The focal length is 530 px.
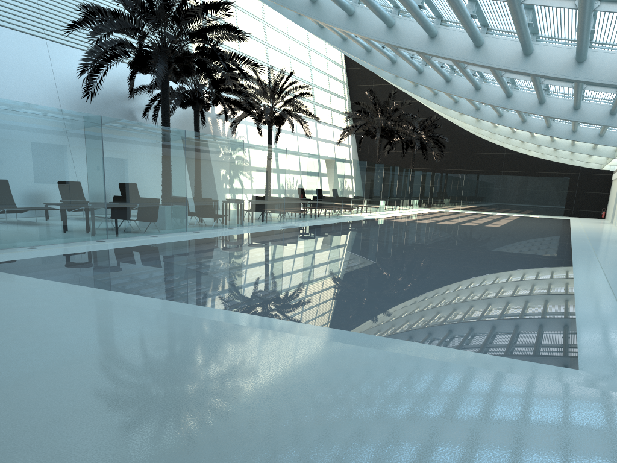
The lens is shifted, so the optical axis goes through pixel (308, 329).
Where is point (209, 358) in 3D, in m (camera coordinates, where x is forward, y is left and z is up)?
(4.39, 0.83, -0.24)

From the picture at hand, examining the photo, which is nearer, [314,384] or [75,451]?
[75,451]

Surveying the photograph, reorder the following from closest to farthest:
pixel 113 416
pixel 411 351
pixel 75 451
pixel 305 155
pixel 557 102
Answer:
1. pixel 75 451
2. pixel 113 416
3. pixel 411 351
4. pixel 557 102
5. pixel 305 155

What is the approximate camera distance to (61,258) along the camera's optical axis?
9318 mm

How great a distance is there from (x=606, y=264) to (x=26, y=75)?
17.8 m

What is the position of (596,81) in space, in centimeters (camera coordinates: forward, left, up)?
(971, -532, 457)

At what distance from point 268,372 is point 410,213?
96.6ft

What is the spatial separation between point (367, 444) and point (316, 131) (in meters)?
36.3

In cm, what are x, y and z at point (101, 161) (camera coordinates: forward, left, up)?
(1152, 454, 368)

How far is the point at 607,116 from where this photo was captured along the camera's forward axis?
1479 centimetres

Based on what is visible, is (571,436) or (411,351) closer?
(571,436)

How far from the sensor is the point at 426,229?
19.9 meters

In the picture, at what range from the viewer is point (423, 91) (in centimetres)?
2242

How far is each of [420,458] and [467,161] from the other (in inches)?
1606

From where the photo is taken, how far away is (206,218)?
15.2 metres

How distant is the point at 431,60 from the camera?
45.8 feet

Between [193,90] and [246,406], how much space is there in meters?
20.2

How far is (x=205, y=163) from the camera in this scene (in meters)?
14.8

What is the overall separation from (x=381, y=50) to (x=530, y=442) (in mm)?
15300

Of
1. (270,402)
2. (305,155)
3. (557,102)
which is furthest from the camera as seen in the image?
(305,155)

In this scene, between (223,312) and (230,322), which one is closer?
(230,322)

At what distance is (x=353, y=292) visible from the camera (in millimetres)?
7644

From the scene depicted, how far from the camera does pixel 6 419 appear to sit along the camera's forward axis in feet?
10.3
